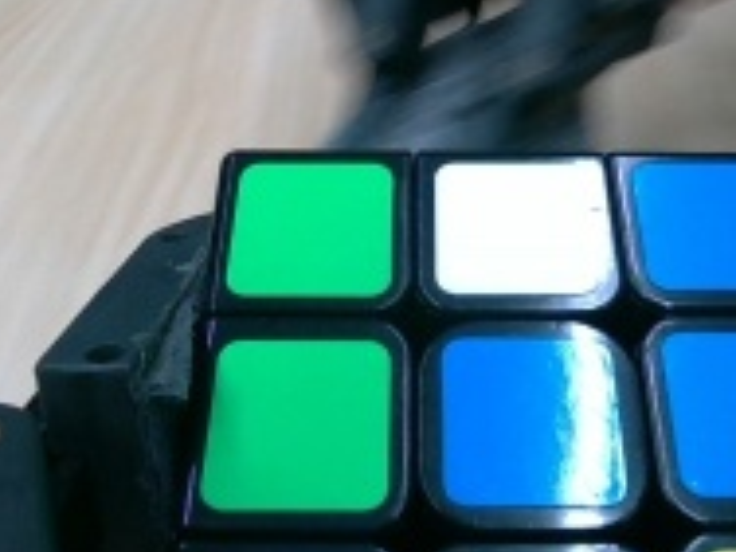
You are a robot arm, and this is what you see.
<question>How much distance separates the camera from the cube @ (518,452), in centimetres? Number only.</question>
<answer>7.2</answer>
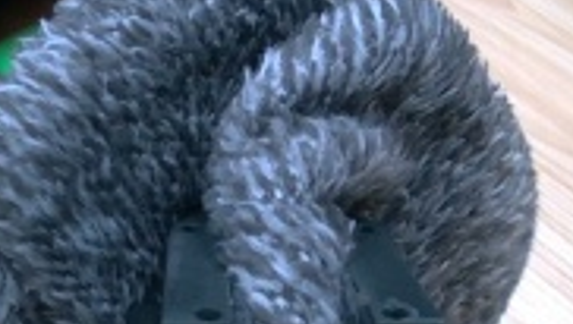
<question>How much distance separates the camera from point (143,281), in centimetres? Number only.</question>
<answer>8.8</answer>
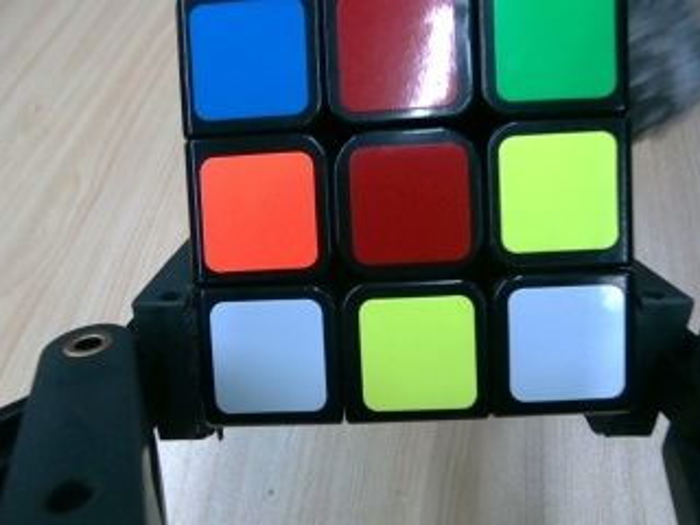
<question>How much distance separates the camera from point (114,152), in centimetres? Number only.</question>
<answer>27.3</answer>
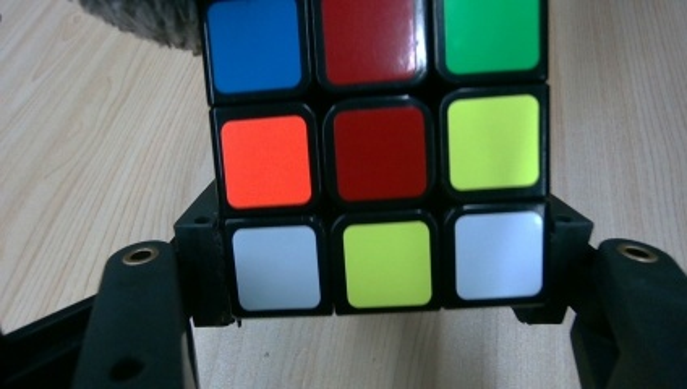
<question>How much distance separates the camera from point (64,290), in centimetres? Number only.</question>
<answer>16.7</answer>
